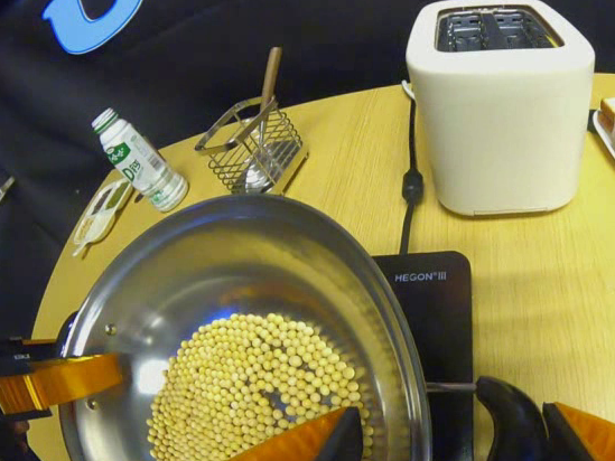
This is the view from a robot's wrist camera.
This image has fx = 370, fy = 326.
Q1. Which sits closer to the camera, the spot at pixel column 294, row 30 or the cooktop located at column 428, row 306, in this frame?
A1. cooktop located at column 428, row 306

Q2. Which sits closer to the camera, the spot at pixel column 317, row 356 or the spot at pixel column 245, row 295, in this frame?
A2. spot at pixel column 317, row 356

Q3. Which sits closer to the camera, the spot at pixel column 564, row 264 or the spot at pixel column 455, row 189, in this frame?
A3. spot at pixel column 564, row 264

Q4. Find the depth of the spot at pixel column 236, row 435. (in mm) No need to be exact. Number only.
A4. 206

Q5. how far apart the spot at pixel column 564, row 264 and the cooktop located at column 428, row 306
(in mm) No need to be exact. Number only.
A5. 119

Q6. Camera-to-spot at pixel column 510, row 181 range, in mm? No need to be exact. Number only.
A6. 236

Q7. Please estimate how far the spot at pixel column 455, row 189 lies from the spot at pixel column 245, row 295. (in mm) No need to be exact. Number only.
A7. 187

